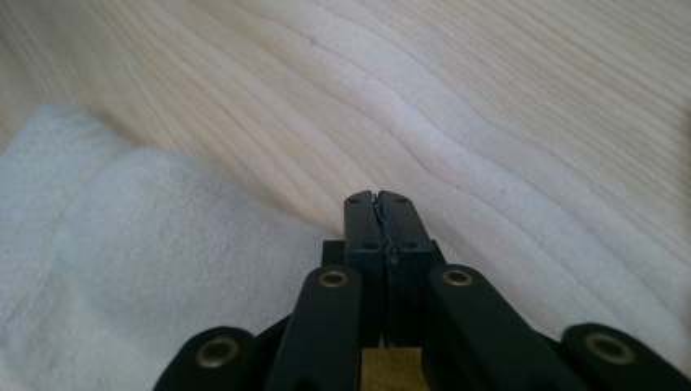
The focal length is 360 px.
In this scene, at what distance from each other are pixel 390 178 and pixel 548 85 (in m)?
0.064

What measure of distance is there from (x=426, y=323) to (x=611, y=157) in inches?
3.52

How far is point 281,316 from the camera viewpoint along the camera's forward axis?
90 millimetres

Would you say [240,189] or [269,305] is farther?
[240,189]

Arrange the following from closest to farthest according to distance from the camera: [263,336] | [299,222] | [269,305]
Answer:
[263,336] < [269,305] < [299,222]

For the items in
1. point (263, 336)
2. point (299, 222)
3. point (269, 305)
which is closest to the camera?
point (263, 336)

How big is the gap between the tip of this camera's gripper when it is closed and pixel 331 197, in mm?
17

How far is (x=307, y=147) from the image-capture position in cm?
12.8

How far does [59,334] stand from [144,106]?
87 millimetres

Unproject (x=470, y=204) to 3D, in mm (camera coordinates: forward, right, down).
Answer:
(115, 41, 3)

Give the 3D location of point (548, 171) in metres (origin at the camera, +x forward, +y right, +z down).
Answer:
(0.115, 0.066, -0.008)

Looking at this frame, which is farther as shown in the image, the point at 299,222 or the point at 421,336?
the point at 299,222

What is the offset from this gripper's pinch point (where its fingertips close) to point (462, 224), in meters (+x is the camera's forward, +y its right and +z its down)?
(0.001, 0.029, 0.003)

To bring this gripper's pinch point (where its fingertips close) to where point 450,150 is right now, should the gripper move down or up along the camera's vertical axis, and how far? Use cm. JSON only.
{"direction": "up", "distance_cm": 2.2}

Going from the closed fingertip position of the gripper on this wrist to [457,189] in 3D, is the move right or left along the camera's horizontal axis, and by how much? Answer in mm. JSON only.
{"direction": "right", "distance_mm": 28}

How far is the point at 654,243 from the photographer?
0.105m

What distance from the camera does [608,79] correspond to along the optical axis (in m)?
0.121

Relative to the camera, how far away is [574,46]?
0.126 m

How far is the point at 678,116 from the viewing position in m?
0.114

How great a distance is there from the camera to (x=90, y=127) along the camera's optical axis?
0.131 metres

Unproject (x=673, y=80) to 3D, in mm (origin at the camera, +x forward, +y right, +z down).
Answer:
(118, 110, -38)

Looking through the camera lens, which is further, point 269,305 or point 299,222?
point 299,222

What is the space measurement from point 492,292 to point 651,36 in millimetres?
123

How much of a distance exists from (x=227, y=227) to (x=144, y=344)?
0.037 m

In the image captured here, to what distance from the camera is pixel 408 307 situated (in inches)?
2.97

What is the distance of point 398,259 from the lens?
74 millimetres

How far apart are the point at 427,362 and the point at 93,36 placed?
18.7cm
